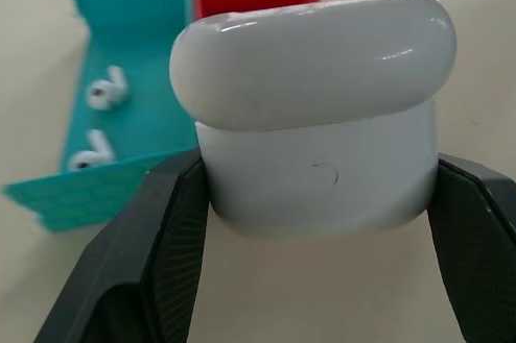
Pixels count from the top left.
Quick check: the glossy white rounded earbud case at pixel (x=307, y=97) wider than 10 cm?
No.
